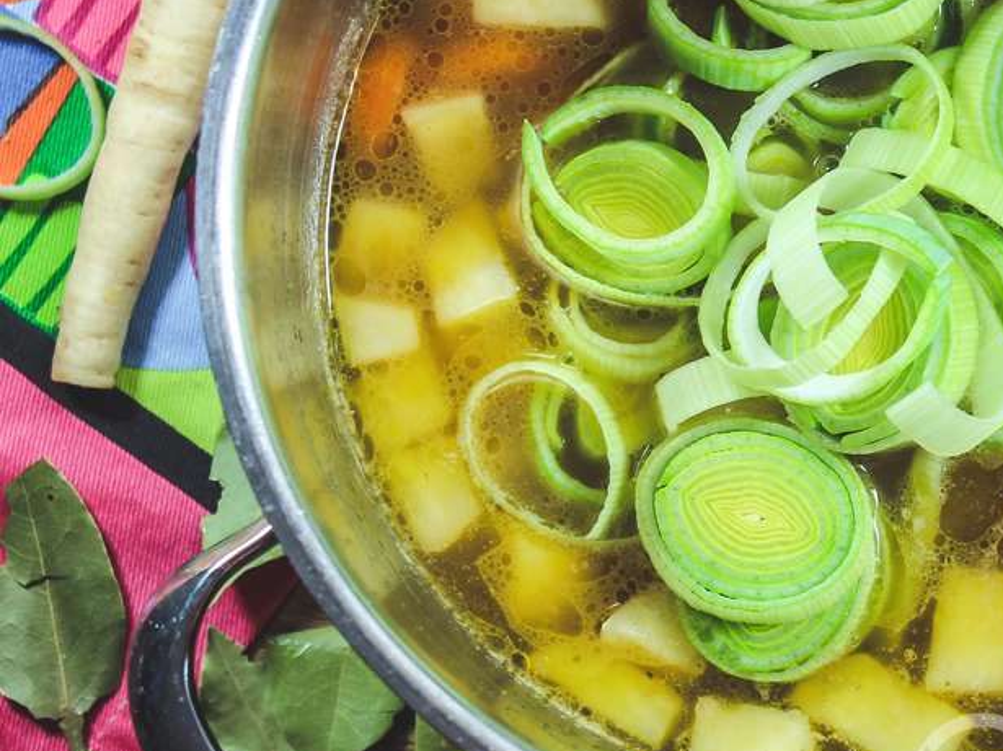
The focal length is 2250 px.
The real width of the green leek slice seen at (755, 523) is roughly 35mm.
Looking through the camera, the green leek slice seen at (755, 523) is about 392mm away.
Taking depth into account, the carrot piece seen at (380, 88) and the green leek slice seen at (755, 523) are 105mm apart.
